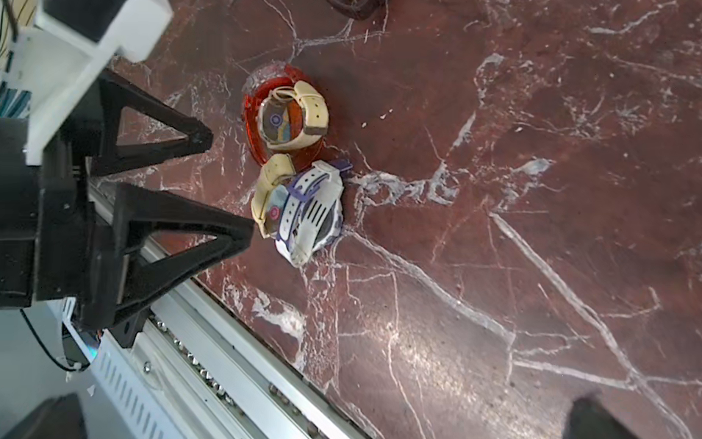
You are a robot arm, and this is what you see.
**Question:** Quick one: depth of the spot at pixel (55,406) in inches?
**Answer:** approx. 3.6 inches

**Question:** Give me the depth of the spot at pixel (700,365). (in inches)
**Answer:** approx. 9.0 inches

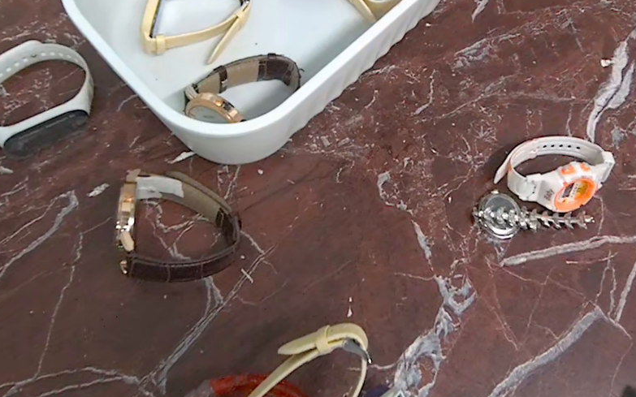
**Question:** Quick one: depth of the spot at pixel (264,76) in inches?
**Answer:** approx. 13.8 inches

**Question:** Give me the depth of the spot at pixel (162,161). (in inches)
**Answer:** approx. 13.2 inches

